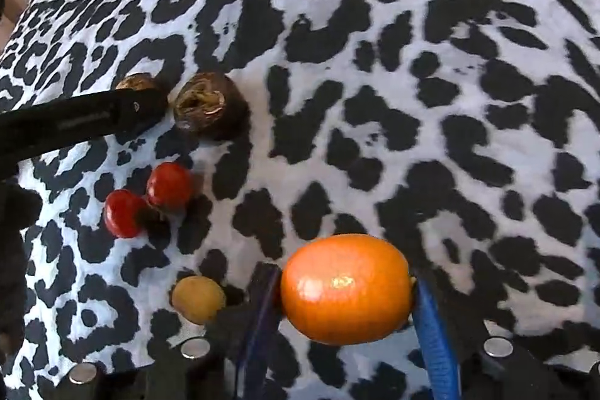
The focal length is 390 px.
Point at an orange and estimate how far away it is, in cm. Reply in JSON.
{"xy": [346, 289], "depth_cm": 10.1}
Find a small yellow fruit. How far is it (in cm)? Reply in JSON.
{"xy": [198, 300], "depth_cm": 17.0}
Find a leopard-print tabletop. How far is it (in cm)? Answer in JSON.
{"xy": [411, 18], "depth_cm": 20.5}
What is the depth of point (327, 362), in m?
0.169
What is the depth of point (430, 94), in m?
0.192
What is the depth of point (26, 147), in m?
0.116
